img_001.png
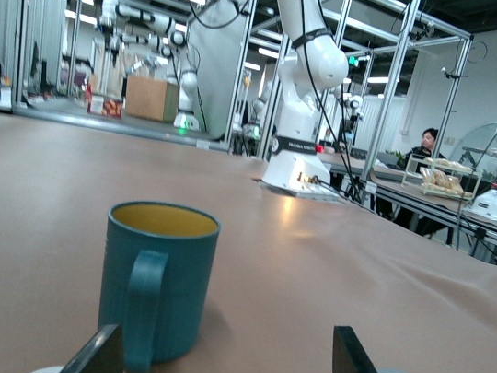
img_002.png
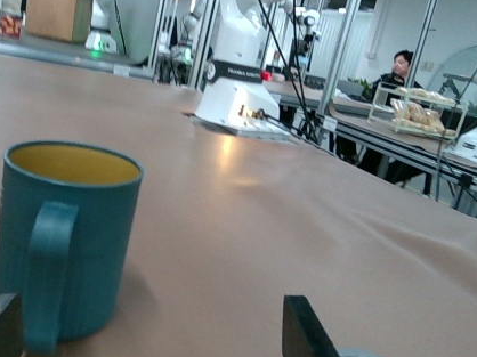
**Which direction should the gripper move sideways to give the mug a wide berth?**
right

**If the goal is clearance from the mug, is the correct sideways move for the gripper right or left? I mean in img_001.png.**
right

